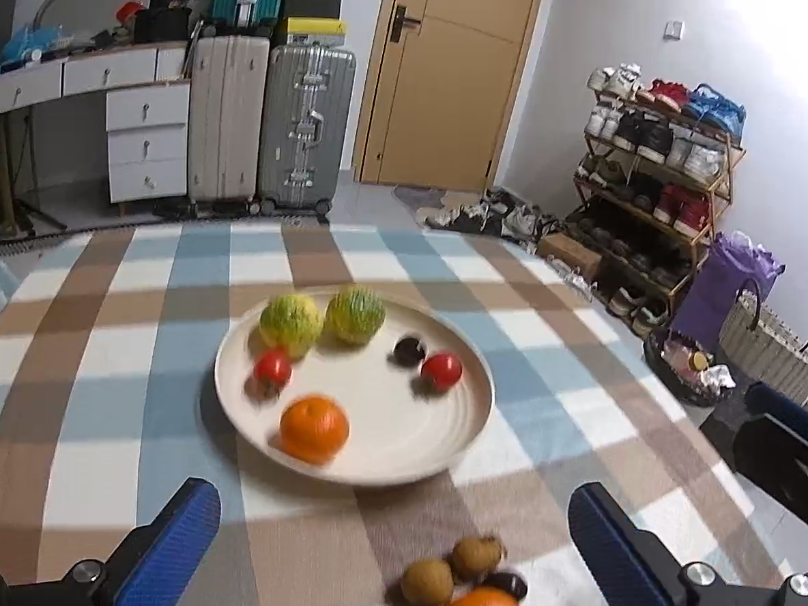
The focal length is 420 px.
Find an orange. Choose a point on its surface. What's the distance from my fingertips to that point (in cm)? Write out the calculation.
Where the fingertips would meet: pixel (393, 470), depth ≈ 13.1 cm
Orange: pixel (314, 428), depth ≈ 29.1 cm
Ahead = object depth - fingertip depth = 29.1 - 13.1 = 16.0 cm
Right of the fingertips ≈ -5.6 cm
Down from the fingertips ≈ 1.3 cm
Total distance = √(ahead² + right² + down²) = √(16.0² + (-5.6)² + 1.3²) = 17.0 cm
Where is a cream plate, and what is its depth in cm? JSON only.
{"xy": [405, 445], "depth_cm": 33.9}
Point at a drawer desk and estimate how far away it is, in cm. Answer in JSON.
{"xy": [146, 132], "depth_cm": 151.8}
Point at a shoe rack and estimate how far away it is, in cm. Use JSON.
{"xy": [658, 159], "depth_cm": 153.9}
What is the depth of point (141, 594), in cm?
6.4
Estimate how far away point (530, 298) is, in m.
0.61
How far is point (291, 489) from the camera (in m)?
0.29
